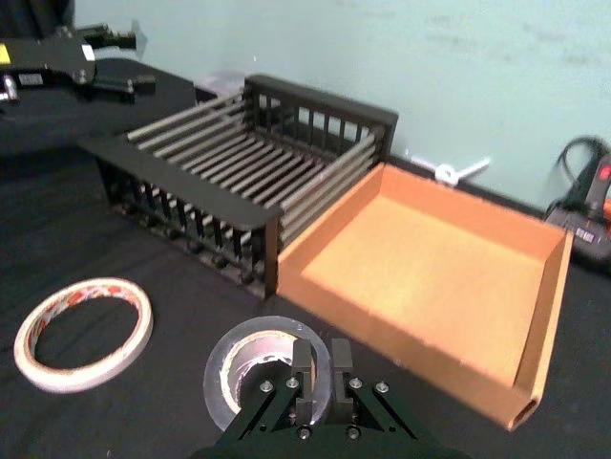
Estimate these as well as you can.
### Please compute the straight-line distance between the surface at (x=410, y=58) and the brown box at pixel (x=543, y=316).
0.34 metres.

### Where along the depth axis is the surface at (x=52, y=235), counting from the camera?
0.37 metres.

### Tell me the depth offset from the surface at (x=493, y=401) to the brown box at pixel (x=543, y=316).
0.05 metres.

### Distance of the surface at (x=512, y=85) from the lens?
0.41 metres.

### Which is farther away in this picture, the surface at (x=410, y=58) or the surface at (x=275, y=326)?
The surface at (x=410, y=58).

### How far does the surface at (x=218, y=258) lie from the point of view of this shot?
0.33 metres.

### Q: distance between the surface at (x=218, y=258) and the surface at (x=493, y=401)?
0.24 metres.

